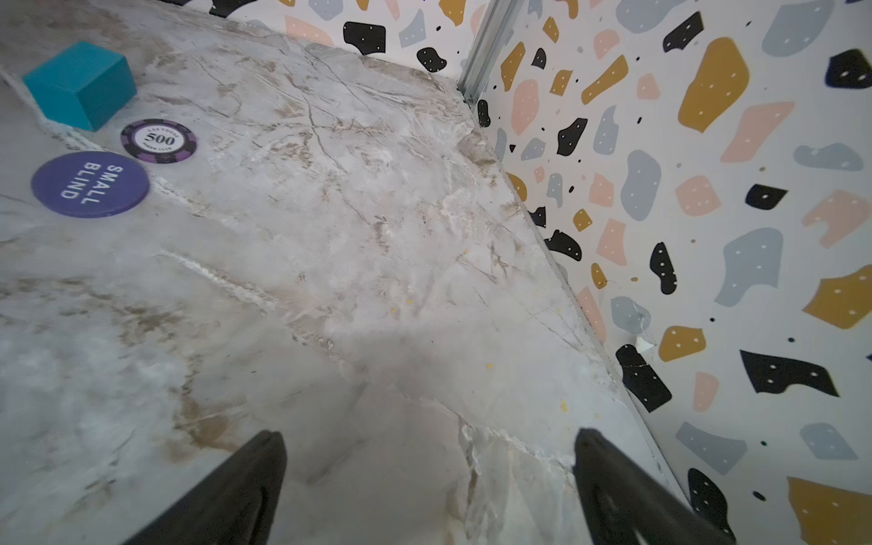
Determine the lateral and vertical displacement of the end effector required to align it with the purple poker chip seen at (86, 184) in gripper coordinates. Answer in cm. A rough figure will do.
left 20 and up 5
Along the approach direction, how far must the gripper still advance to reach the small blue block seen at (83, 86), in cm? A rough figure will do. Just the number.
15
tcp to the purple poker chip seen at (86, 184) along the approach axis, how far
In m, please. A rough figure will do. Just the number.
0.11
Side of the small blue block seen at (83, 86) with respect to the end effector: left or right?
left
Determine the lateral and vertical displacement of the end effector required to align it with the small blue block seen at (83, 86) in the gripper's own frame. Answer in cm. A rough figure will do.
left 21 and up 10
